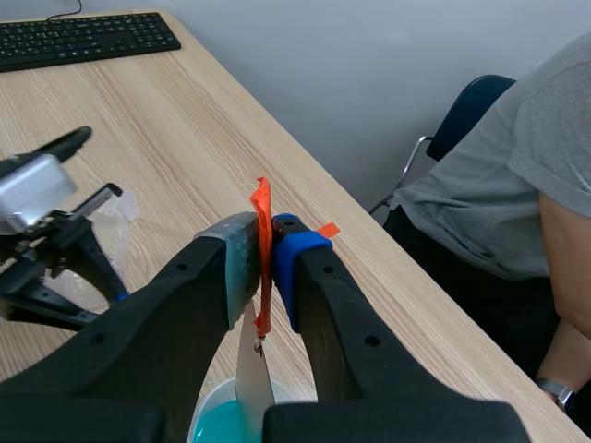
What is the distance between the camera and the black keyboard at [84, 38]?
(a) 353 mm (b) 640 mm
b

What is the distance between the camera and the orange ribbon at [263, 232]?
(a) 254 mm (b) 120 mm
b

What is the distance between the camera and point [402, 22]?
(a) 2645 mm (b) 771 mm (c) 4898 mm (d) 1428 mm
b

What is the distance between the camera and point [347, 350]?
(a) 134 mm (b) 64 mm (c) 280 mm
b

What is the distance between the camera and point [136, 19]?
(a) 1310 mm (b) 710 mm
b

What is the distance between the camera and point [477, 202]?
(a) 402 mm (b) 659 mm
b

